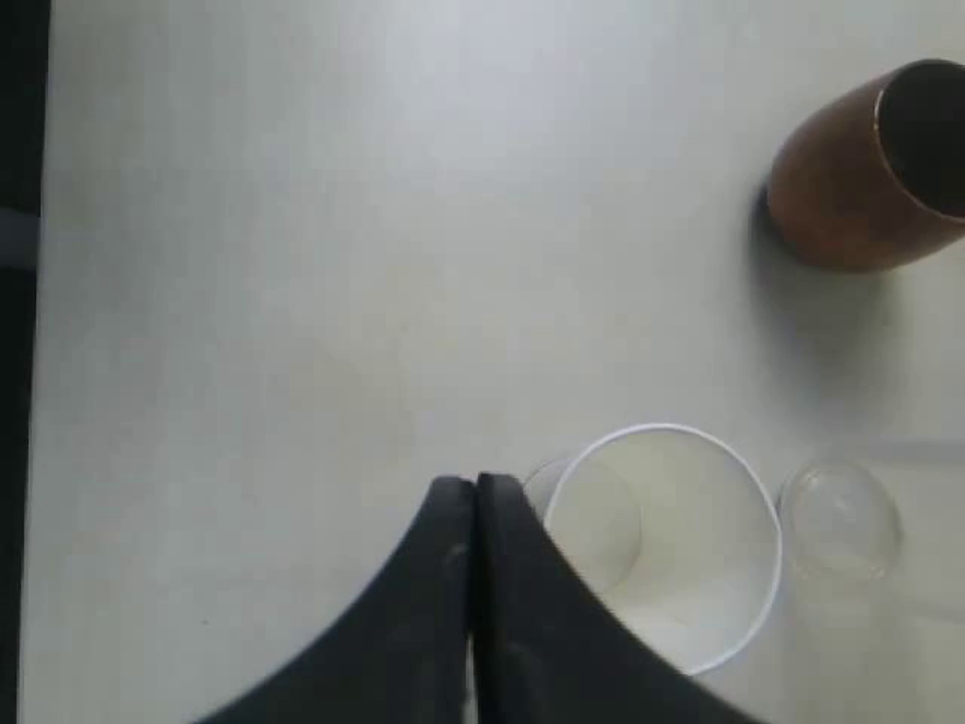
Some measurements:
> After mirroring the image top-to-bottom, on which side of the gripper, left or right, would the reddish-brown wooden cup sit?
right
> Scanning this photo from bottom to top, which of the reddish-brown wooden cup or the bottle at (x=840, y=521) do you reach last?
the reddish-brown wooden cup
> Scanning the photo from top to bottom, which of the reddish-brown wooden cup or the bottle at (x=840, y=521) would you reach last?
the bottle
